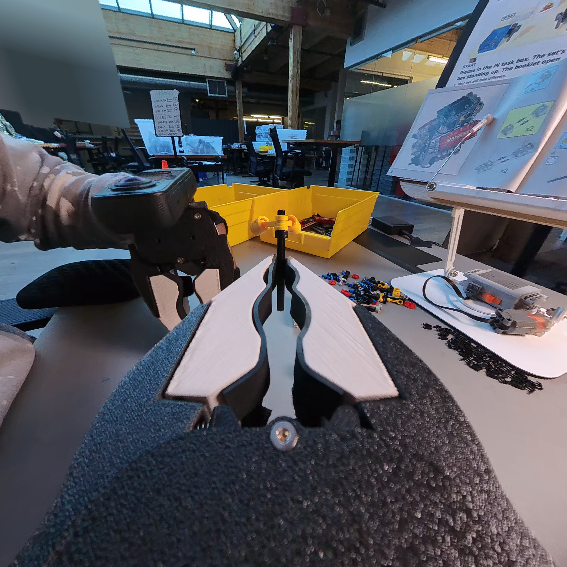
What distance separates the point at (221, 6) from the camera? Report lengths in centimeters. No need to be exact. 384 cm
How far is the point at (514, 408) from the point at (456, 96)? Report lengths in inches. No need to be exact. 15 in
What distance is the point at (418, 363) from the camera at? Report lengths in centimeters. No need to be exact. 7 cm
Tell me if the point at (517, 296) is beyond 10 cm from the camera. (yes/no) Yes
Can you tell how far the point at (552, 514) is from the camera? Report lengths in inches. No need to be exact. 6 in
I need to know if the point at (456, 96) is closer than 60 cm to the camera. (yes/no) Yes
